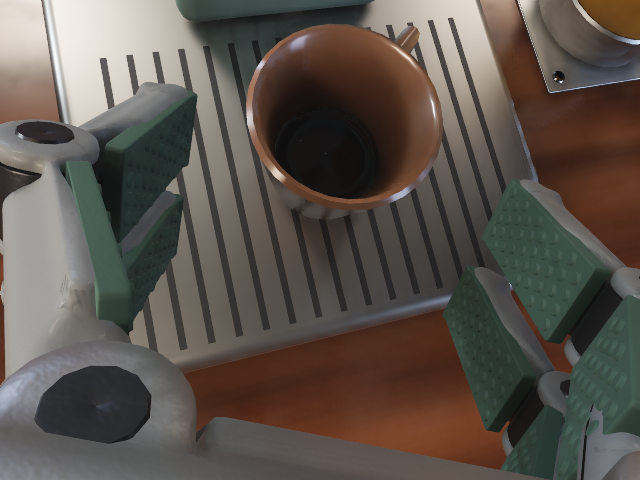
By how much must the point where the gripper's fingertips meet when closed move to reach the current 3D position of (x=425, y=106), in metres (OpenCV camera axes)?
(0.036, -0.048, 0.048)

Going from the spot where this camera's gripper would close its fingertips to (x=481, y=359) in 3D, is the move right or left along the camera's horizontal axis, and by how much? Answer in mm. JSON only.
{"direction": "right", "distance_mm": 38}

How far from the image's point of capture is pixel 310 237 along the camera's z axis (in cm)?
21.8

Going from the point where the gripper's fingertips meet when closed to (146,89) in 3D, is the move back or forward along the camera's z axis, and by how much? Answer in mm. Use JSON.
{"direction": "back", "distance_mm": 18}

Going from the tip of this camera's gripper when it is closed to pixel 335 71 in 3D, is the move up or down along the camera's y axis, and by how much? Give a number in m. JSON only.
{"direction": "up", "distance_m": 0.067}

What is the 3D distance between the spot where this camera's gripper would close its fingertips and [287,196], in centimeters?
5.8

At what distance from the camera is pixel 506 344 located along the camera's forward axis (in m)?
0.12

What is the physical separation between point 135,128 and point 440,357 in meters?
0.20

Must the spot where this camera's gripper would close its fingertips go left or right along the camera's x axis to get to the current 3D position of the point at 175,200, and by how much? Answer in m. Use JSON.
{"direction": "left", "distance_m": 0.045}

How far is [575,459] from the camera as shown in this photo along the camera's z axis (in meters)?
0.07

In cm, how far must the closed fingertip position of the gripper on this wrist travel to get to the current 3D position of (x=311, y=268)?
8.8

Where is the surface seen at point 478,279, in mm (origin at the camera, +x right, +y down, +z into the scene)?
(47, 12, 139)

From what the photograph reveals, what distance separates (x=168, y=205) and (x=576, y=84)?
275 mm

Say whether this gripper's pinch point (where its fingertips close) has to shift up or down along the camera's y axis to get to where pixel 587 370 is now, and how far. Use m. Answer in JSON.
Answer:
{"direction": "down", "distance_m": 0.025}

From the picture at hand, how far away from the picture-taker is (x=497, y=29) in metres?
0.30

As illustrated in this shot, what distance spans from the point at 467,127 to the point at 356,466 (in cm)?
22.8

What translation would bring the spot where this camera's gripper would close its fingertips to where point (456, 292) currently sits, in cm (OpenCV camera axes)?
(3.9, 1.8, 1.8)

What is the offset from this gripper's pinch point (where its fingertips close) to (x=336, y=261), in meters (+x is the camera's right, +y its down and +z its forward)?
(0.003, 0.012, 0.089)

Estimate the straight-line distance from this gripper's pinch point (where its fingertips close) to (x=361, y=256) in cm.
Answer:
9.3

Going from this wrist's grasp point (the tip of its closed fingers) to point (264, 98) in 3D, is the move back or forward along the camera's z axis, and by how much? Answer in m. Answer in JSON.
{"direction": "forward", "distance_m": 0.043}
